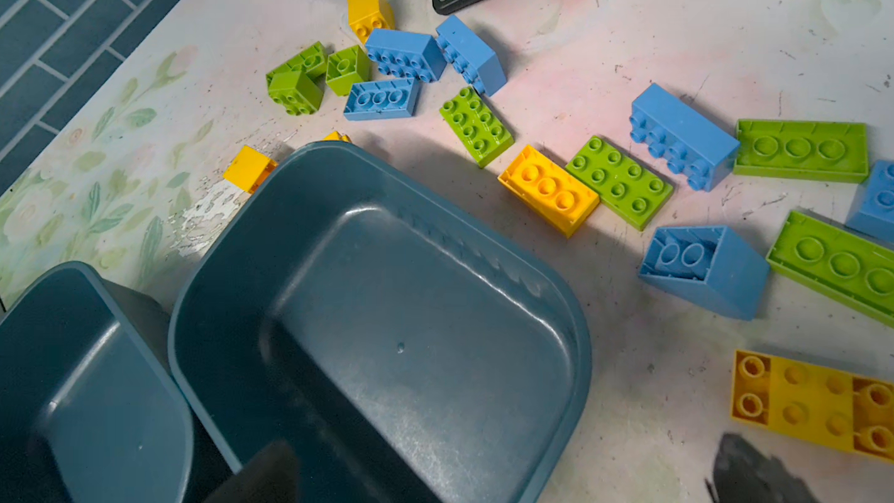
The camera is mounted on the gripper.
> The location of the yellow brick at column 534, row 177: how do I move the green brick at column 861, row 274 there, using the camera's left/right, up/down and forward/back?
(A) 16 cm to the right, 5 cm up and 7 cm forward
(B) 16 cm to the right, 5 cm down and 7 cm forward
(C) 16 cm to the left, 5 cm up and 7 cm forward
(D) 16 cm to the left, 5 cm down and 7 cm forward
(C) 16 cm to the left, 5 cm up and 7 cm forward
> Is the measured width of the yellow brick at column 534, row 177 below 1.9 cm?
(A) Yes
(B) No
(B) No
